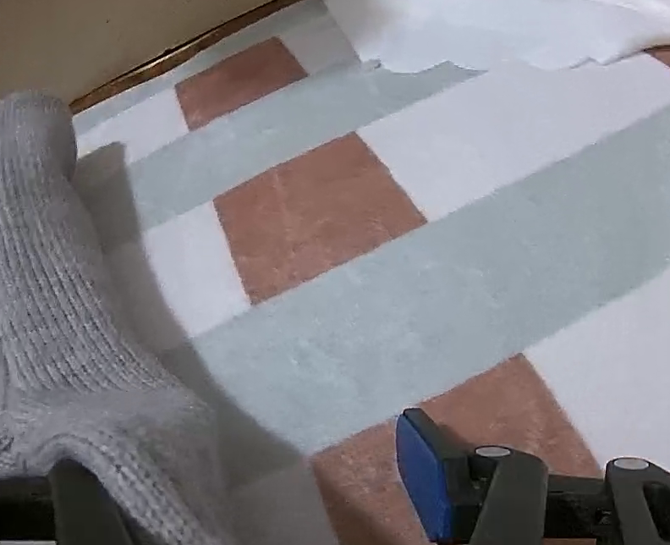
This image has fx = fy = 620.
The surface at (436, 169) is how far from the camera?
Close to 0.241 m.

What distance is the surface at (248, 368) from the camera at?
Approximately 0.203 m.

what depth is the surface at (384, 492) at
Approximately 0.162 m.

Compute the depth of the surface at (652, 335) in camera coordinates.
Its depth is about 0.168 m.

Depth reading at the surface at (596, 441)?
It's 0.154 m away.

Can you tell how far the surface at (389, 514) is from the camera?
I'd estimate 0.157 m.

